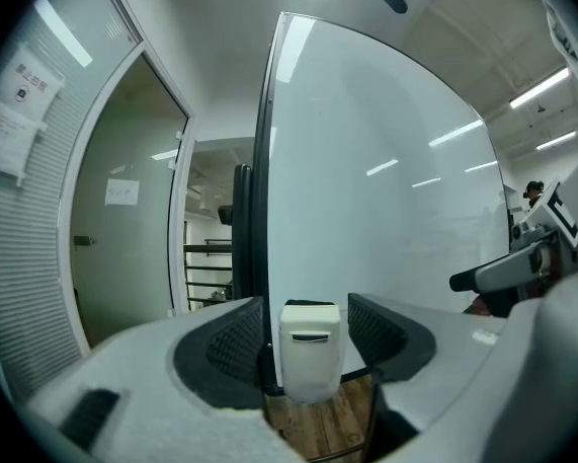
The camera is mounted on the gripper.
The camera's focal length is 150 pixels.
Prompt: Estimate how far the eraser at pixel 310,352 lies from point 291,247 in the physical scene. [cm]
Response: 11.1cm

Prompt: What's the range from the camera to the eraser at pixel 310,352, in cm?
Response: 11.6cm

Prompt: Which one is closer to the lens, point 324,336 or point 296,143, in this image?
Response: point 324,336

Prompt: I want the one farther from the camera, point 402,220 or point 239,220.
Response: point 402,220

Prompt: Is point 291,247 less than 8cm from the camera? Return a boolean.
Response: false

Prompt: depth of point 294,82
[cm]
Response: 18.9cm

